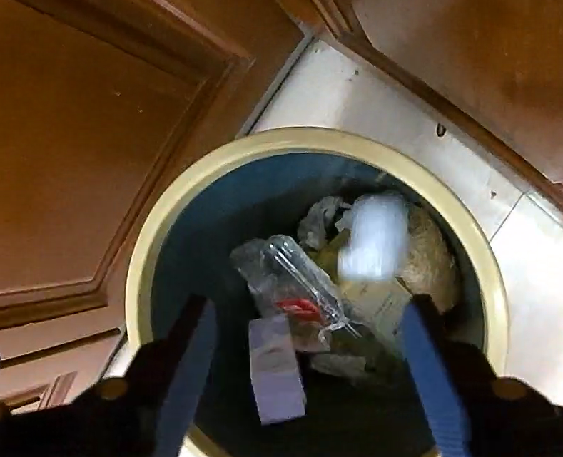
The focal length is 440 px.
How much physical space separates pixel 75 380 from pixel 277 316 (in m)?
0.322

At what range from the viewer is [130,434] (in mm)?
71

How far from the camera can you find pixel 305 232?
396mm

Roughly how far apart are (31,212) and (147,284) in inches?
4.21

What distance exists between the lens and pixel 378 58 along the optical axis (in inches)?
13.96

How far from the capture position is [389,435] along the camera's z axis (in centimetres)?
29.7

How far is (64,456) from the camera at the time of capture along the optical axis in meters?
0.063

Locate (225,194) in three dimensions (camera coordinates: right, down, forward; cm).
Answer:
(-4.0, -2.4, 31.2)

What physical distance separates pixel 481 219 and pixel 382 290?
151mm

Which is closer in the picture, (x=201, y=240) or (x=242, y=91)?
(x=201, y=240)

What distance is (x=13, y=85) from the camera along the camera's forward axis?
8.37 inches

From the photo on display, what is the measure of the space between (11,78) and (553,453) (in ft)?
0.919

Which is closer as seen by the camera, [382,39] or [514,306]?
[382,39]

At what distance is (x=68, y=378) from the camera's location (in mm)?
480

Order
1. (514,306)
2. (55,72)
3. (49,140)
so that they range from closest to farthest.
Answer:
1. (55,72)
2. (49,140)
3. (514,306)

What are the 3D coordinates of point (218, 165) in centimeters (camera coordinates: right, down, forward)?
(-3.8, -3.8, 26.3)

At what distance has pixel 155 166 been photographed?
0.388m
